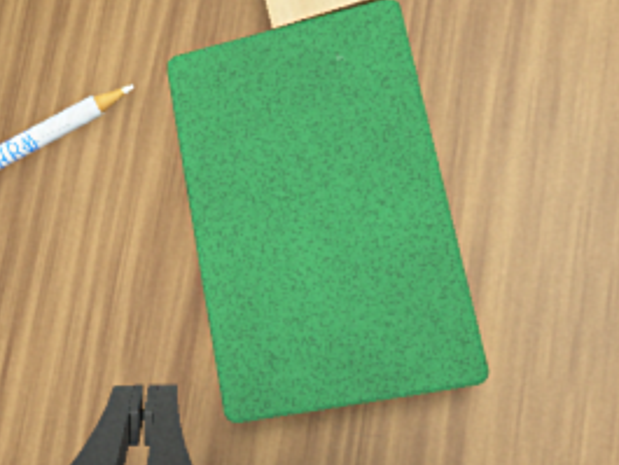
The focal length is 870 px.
Range to the sponge seen at <323, 218> in millimeters?
250 millimeters.

Farther one, the surface at <412, 38> or the surface at <463, 379>?
The surface at <412, 38>.

How far off is the surface at <568, 435> from whoever took this picture in millimeters?
259 millimeters.

Compute the depth of the surface at <477, 382> in camera coordinates. [millimeters]
239 millimeters.

What's the range from the camera to the surface at <181, 120> in millimeters?
260 millimeters.

